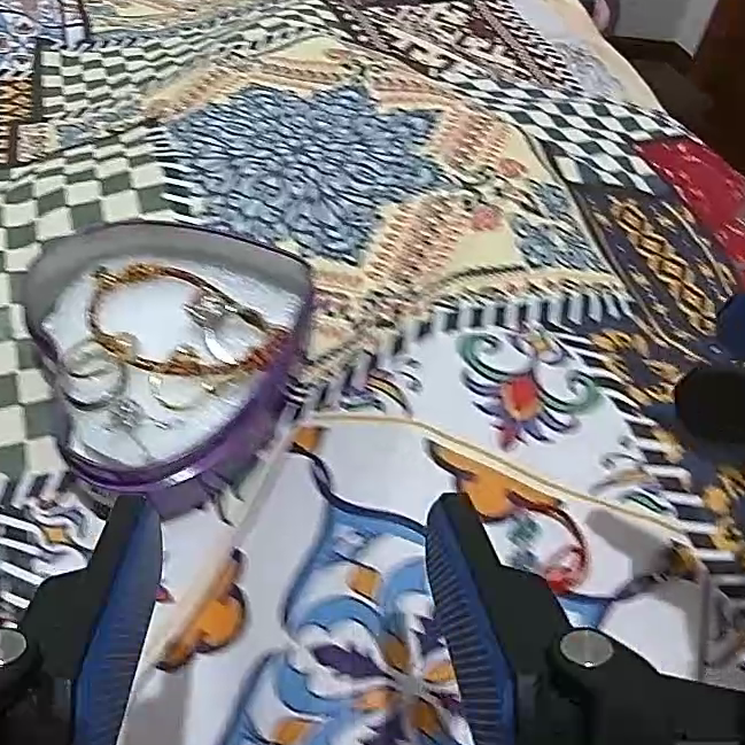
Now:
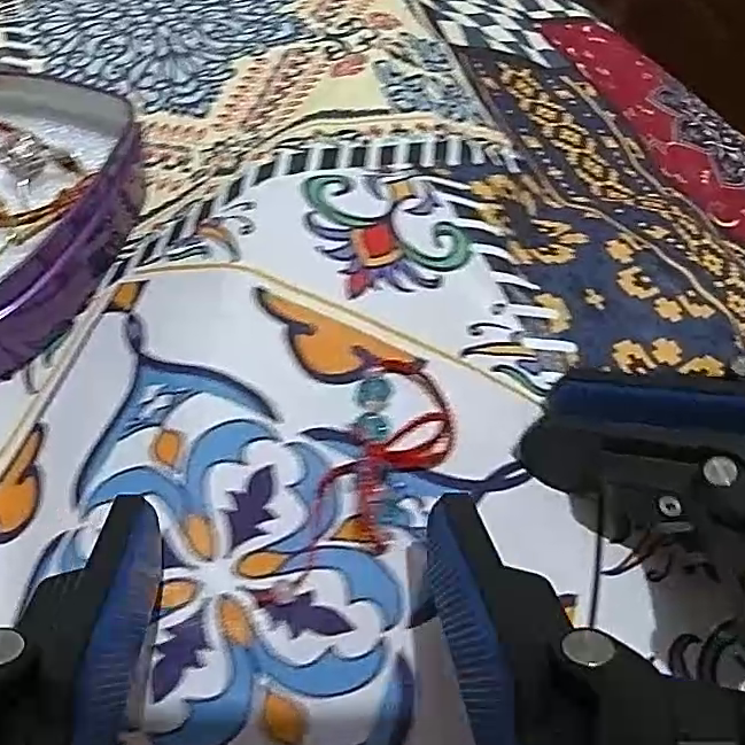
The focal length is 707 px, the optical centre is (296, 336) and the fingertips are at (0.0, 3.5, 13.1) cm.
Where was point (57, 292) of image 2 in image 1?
[244, 432]
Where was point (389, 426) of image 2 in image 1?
[537, 558]
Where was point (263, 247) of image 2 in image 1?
[430, 404]
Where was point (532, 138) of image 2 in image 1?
[640, 274]
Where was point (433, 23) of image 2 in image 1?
[551, 161]
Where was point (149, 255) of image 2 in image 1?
[324, 401]
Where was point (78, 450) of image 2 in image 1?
[280, 578]
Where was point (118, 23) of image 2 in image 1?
[269, 162]
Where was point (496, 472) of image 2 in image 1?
[623, 586]
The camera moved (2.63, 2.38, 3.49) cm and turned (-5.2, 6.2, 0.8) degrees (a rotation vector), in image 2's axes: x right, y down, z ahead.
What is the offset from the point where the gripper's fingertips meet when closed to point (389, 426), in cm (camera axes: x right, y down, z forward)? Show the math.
Match in image 1: (537, 558)
Lens distortion: too large to triangulate
Depth ≈ 15.4 cm
Right of the camera = (x − centre x) × depth ÷ focal length = (389 − 296) × 15.4 ÷ 707 = 2.0 cm
Down from the camera = (y − centre y) × depth ÷ focal length = (426 − 336) × 15.4 ÷ 707 = 2.0 cm
From the fingertips = (right, down, depth) − fingertips = (2.0, 2.0, 15.4) − (0.0, 3.5, 13.1) = (2.0, -1.5, 2.3) cm
Between the fingers? no
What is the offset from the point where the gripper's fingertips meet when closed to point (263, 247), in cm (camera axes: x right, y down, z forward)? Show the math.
Match in image 1: (430, 404)
Lens distortion: small
Without the rotation = (430, 404) rotated by (5.2, -6.2, -0.8) degrees = (352, 338)
Parallax in y = 338 − 247 = 91 px
Pixels from centre = 338 − 336 = 2 px
Depth = (focal length × move down − pixels from centre × move ahead) ÷ parallax = (707 × 2.38 − 2 × 3.49) ÷ 91 = (1682.66 − 6.98) ÷ 91 = 1675.68 ÷ 91 = 18.4 cm
Right of the camera = (x − centre x) × depth ÷ focal length = (263 − 296) × 18.4 ÷ 707 = -0.9 cm
Down from the camera = (y − centre y) × depth ÷ focal length = (247 − 336) × 18.4 ÷ 707 = -2.3 cm
From the fingertips = (right, down, depth) − fingertips = (-0.9, -2.3, 18.4) − (0.0, 3.5, 13.1) = (-0.9, -5.8, 5.3) cm
Between the fingers? no
